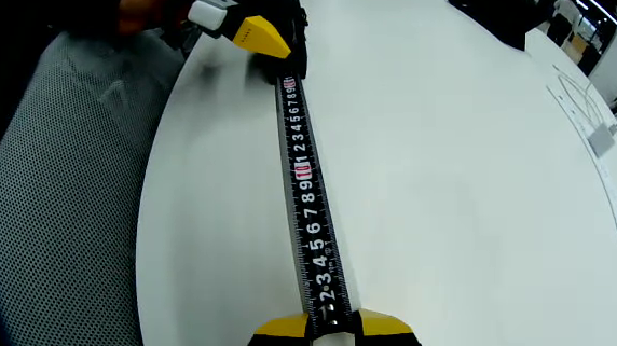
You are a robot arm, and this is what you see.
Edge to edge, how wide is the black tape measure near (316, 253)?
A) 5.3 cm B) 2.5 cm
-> B) 2.5 cm
